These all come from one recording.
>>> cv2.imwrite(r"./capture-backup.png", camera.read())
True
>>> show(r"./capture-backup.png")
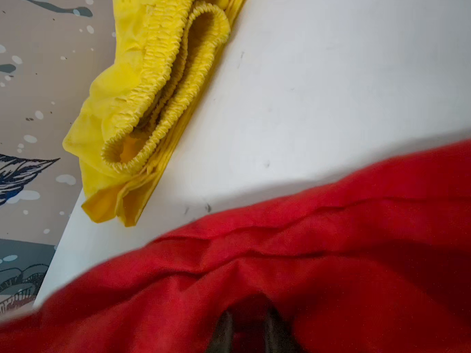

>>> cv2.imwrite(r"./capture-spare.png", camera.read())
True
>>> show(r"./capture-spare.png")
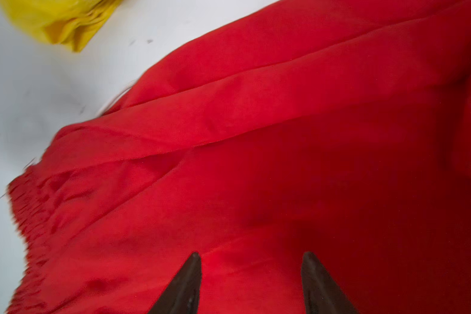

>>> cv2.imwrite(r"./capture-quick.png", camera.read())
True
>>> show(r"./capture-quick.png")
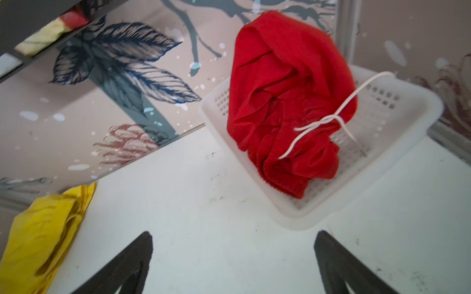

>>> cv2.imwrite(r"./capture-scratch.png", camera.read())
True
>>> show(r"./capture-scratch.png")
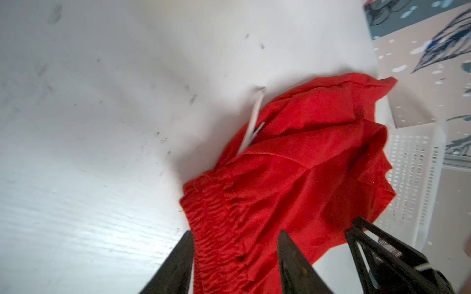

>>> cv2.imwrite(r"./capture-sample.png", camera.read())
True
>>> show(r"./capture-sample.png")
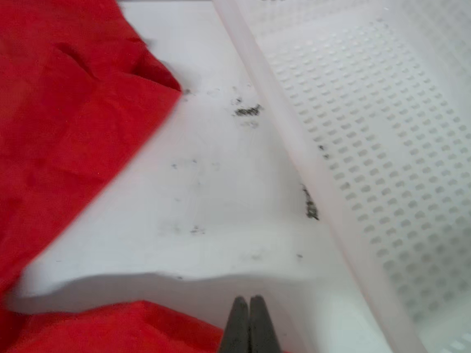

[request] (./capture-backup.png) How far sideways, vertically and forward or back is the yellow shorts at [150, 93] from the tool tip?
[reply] I'd say 7.3cm left, 6.9cm up and 12.6cm forward.
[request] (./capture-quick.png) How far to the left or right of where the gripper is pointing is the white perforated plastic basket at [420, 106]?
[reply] Maybe 24.4cm right.
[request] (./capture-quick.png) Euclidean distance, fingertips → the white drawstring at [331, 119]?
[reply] 27.3cm, roughly.
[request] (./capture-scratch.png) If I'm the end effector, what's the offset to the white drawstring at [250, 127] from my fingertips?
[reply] Travel 1.9cm right, 2.3cm up and 10.2cm forward.
